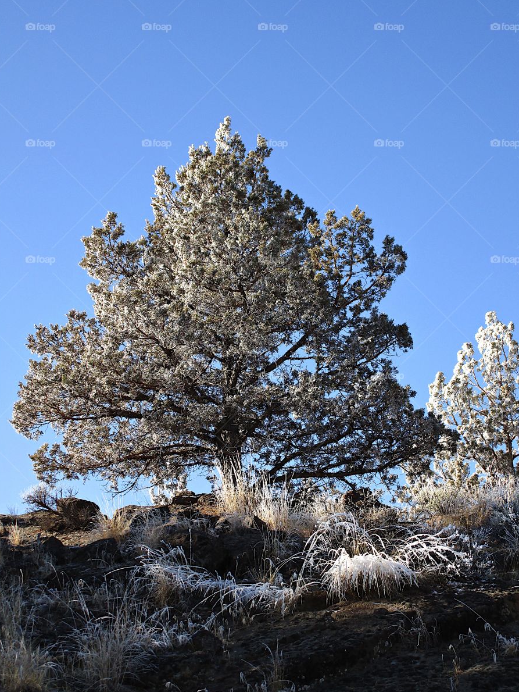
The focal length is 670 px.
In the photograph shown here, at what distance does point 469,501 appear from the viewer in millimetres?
10685

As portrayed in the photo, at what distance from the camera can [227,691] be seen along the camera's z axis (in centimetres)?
533

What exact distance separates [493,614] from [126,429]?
9.56m

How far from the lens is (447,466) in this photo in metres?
21.8

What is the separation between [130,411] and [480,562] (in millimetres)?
8548

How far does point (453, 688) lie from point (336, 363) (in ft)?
29.9

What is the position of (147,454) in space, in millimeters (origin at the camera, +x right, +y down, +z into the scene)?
(-2433, 2349, 14647)

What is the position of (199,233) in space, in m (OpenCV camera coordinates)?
(-1.26, -2.36, 14.14)

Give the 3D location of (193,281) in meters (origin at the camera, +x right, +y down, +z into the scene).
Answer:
(-1.38, -1.35, 14.02)

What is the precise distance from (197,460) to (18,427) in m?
4.02

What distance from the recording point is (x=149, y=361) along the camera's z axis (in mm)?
13868

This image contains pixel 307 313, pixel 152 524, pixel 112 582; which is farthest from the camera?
pixel 307 313

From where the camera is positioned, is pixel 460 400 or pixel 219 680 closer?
pixel 219 680

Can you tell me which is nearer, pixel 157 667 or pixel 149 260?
pixel 157 667

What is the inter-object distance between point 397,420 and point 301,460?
2.22 meters

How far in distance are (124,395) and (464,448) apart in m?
9.74

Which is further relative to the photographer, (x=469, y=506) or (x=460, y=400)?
(x=460, y=400)

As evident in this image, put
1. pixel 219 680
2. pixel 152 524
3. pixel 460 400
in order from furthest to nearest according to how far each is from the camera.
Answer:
pixel 460 400 → pixel 152 524 → pixel 219 680

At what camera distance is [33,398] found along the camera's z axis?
48.3ft

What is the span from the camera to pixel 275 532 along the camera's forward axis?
861 cm

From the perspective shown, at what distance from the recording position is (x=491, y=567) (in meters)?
7.85

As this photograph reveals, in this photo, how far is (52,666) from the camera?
17.8 ft

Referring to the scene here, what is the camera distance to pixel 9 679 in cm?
493
